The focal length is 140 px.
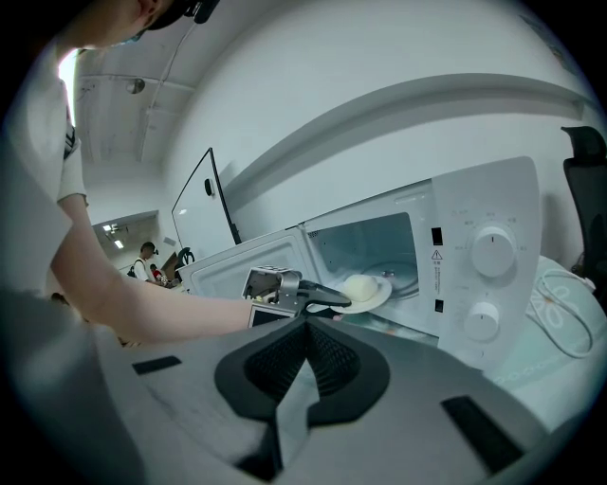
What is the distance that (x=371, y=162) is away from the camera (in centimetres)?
66.2

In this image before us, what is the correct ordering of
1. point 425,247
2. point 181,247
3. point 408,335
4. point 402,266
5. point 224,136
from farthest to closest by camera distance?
point 181,247 → point 224,136 → point 402,266 → point 408,335 → point 425,247

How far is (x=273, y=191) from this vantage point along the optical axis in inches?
39.72

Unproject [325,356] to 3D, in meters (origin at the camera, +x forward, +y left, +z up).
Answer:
(0.076, -0.013, -0.073)

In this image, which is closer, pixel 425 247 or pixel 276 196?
pixel 425 247

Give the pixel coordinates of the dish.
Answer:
(381, 295)

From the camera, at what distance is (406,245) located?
0.415 metres

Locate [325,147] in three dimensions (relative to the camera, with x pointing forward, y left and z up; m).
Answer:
(0.750, -0.124, 0.564)

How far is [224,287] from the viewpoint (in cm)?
34.4

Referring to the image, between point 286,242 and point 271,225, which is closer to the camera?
point 286,242

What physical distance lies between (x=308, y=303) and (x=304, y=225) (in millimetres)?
231

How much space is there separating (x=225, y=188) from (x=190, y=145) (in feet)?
3.205

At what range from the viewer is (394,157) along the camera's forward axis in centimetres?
60.0

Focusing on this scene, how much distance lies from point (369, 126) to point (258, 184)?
2.821 ft

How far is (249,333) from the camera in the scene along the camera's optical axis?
0.076m

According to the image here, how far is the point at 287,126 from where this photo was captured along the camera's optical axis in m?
0.665

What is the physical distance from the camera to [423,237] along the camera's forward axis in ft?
0.499

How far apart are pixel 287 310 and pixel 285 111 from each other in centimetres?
97.0
